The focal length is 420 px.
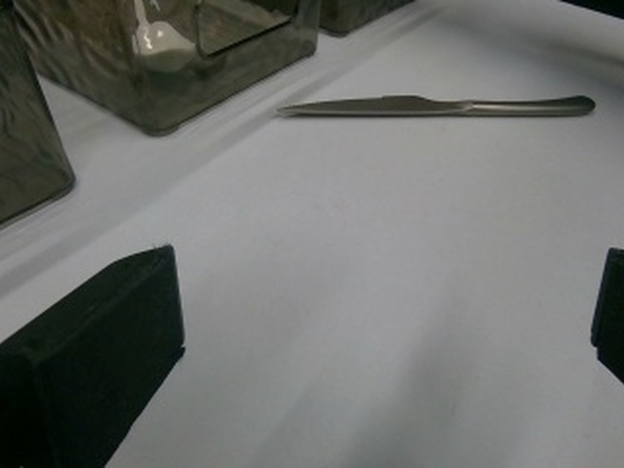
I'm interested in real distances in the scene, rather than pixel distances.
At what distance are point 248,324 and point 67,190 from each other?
0.11 m

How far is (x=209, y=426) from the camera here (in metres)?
0.14

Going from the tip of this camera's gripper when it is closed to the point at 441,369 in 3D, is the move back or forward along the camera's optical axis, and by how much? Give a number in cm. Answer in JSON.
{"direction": "forward", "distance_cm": 4.3}

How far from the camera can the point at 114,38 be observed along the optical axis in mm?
197

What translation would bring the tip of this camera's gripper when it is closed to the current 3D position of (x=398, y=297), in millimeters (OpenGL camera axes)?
(17, -19, -63)

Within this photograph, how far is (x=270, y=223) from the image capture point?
198 millimetres

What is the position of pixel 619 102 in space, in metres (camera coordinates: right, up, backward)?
(0.241, 0.104, -0.310)

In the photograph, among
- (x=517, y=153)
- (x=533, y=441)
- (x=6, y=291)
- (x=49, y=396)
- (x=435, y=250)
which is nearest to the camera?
(x=49, y=396)

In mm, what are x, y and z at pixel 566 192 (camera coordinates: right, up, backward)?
(147, 24, -232)

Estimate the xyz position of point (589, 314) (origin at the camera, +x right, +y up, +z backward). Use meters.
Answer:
(0.123, -0.036, -0.176)

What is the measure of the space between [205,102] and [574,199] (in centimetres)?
21.5

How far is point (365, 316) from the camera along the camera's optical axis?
168mm

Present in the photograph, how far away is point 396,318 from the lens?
0.554 feet

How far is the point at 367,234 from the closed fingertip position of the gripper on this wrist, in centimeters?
8.6

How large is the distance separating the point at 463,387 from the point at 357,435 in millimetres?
44

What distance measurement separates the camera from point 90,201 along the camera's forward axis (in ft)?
0.65

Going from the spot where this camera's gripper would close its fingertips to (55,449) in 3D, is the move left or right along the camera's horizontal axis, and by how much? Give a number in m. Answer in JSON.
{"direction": "left", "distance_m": 0.053}

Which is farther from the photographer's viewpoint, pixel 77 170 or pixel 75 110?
pixel 75 110

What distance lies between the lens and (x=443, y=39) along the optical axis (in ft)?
1.17

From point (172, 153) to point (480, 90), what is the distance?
22.0cm

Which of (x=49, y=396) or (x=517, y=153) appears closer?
(x=49, y=396)

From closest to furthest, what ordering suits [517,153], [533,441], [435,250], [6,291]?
[533,441] < [6,291] < [435,250] < [517,153]

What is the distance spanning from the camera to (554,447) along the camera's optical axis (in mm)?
138

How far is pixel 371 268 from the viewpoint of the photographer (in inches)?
7.29

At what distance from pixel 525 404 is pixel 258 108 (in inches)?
8.25

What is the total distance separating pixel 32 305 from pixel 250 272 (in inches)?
3.10

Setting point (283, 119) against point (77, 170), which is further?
point (283, 119)
